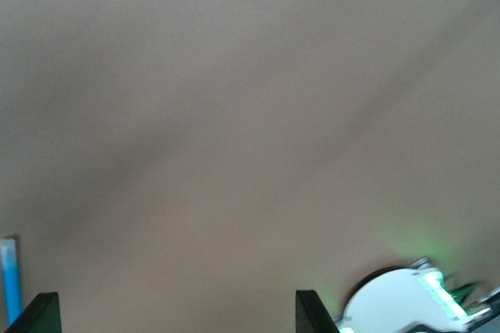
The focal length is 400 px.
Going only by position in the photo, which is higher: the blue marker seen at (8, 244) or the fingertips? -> the blue marker seen at (8, 244)
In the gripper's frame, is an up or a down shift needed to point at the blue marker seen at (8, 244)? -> down
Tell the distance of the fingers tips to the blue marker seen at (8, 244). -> 340 mm
